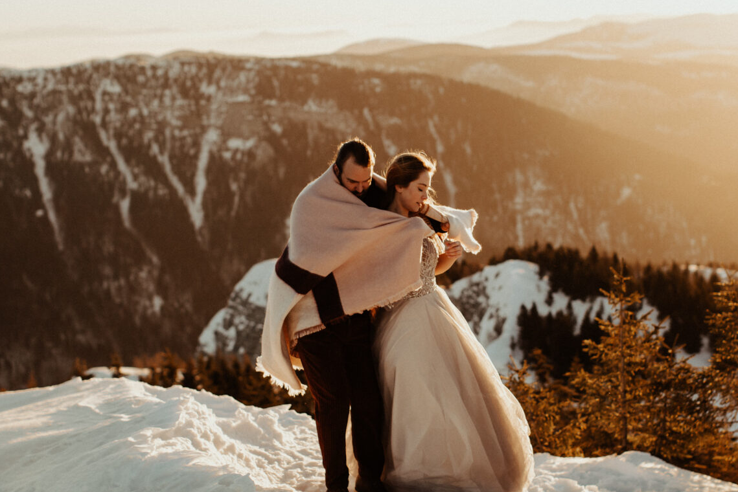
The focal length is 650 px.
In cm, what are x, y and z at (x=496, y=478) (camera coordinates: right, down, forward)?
(90, 163, 453)

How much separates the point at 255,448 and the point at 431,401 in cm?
200

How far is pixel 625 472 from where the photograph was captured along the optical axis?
5.75 meters

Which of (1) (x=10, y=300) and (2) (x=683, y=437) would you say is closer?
(2) (x=683, y=437)

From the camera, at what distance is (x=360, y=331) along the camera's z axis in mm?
4539

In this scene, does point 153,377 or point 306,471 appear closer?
point 306,471

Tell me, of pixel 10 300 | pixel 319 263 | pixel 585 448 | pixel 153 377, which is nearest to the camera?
pixel 319 263

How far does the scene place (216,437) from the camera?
530 centimetres

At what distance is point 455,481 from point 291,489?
1.19 metres

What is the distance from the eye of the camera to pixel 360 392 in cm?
449

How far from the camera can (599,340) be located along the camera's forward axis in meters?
22.5

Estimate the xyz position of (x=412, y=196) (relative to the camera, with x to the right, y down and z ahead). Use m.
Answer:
(0.31, -0.35, 4.56)

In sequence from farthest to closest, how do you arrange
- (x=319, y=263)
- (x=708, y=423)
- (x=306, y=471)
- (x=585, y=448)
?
1. (x=585, y=448)
2. (x=708, y=423)
3. (x=306, y=471)
4. (x=319, y=263)

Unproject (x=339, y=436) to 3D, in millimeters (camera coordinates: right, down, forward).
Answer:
(-196, 1297, 4432)

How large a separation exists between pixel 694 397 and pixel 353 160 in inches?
316

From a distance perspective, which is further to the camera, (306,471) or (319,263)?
(306,471)

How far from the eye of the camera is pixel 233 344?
4045cm

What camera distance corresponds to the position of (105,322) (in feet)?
260

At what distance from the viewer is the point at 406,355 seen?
443 centimetres

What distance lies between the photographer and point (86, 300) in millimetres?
80452

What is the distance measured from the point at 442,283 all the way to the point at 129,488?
25.8m

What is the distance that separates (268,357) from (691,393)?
644 centimetres

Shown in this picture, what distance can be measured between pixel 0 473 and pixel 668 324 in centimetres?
2151
